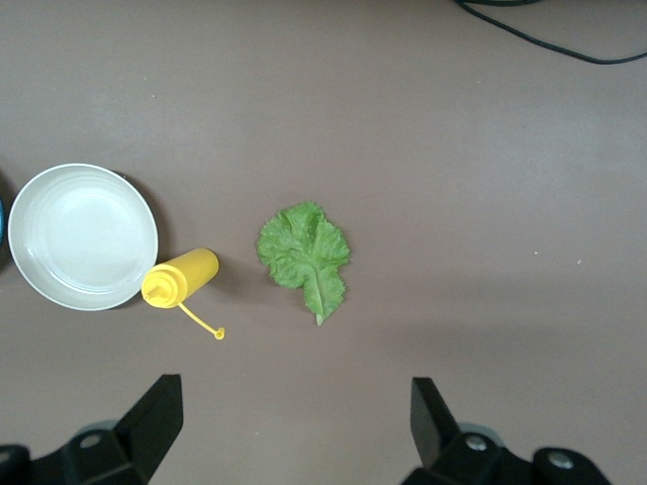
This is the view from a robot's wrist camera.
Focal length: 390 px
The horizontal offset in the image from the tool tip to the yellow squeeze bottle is 14.3 centimetres left.
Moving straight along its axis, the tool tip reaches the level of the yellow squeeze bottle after 24.1 centimetres.
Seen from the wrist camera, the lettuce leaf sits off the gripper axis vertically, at 1.2 centimetres up.
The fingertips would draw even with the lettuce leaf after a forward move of 37.3 centimetres.
